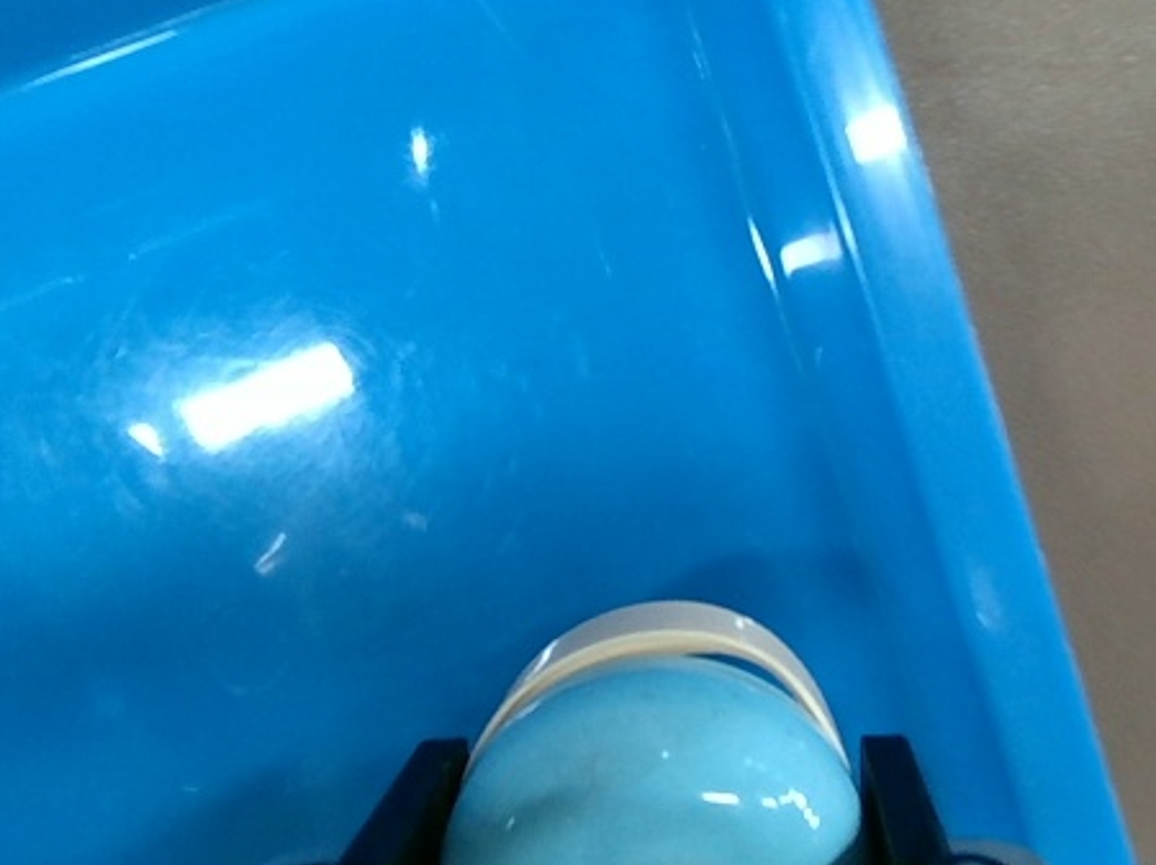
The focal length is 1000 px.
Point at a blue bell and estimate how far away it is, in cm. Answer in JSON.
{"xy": [656, 820], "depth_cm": 11.1}
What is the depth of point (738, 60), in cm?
16.2
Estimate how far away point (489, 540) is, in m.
0.18
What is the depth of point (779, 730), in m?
0.12
